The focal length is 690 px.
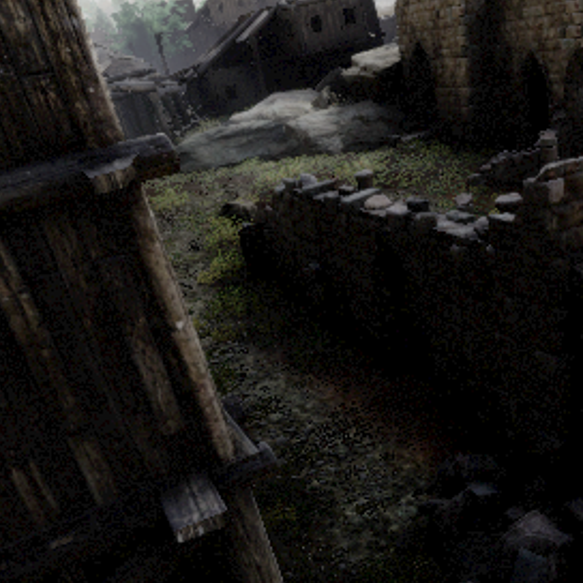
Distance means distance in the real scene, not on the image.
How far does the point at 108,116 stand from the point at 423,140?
95.5ft

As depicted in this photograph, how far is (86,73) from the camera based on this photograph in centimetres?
496

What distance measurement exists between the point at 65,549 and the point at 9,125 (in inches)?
132

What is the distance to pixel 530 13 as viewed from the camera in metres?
27.2

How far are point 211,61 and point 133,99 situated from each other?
9.10 metres

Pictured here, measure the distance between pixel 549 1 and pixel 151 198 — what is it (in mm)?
17154

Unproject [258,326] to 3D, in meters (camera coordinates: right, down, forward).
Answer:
(-0.95, 1.03, 19.28)

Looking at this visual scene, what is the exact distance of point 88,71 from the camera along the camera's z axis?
497cm

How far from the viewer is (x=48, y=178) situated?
4901 millimetres

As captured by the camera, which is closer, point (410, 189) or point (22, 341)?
point (22, 341)

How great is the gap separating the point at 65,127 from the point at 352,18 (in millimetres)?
42888

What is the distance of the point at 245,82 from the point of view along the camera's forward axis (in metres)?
47.1

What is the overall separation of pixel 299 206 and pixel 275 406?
568 cm

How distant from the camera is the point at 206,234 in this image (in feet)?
87.6

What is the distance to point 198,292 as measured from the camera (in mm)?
22887

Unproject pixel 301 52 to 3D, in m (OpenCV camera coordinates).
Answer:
(0.56, -14.74, 43.43)

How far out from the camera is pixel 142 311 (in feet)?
17.8

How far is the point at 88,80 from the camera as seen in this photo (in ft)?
16.3

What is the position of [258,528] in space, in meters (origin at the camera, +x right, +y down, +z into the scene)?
(-0.32, 2.22, 6.31)
